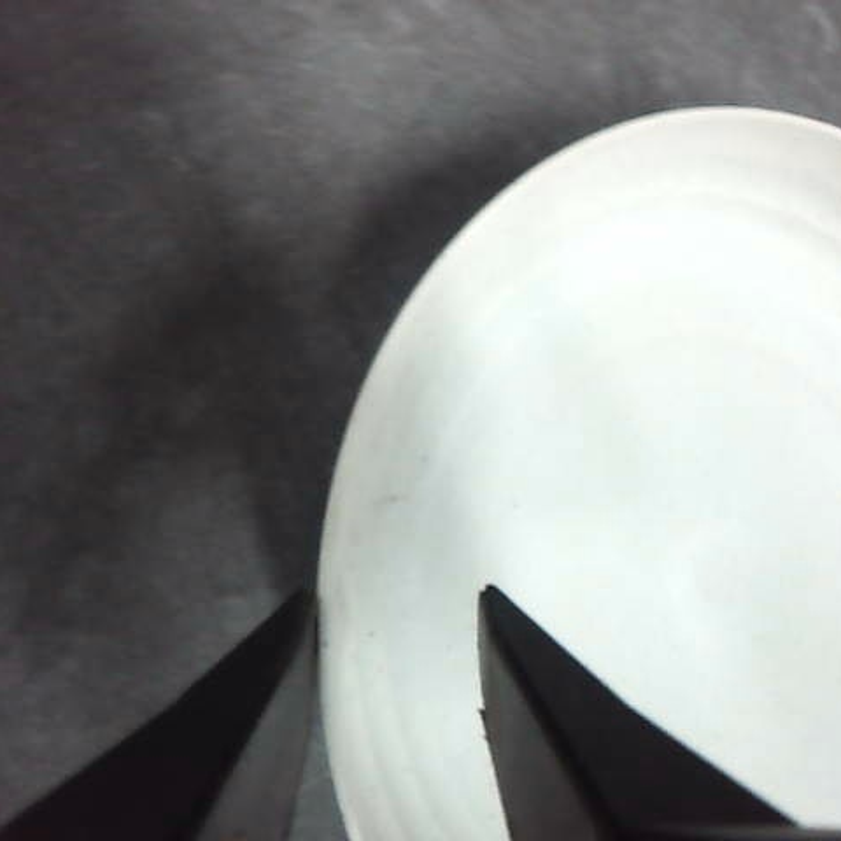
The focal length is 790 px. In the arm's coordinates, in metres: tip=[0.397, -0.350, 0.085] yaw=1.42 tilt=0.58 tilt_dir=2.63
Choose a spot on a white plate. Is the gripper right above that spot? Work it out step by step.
White plate: pixel (650, 456)
Spot straight below the gripper: (379, 606)
Offset right in the picture ≈ 0.067 m
Offset up in the picture ≈ 0.031 m
Picture right, in the arm's axes = (cos(yaw), sin(yaw)) = (cos(1.42), sin(1.42)) = (0.150, 0.989)
Picture up, in the arm's axes = (-sin(yaw), cos(yaw)) = (-0.989, 0.150)
Move = offset right × picture right + offset up × picture up = 0.067 × (0.150, 0.989) + 0.031 × (-0.989, 0.150) = (-0.021, 0.071) m
Goal = tip + move = (0.397, -0.350) + (-0.021, 0.071) = (0.376, -0.279) m
Distance to move = √((-0.021)² + 0.071²) = 0.074 m
Lined up (within 0.02 m)? 0.074 ≥ 0.02, so no
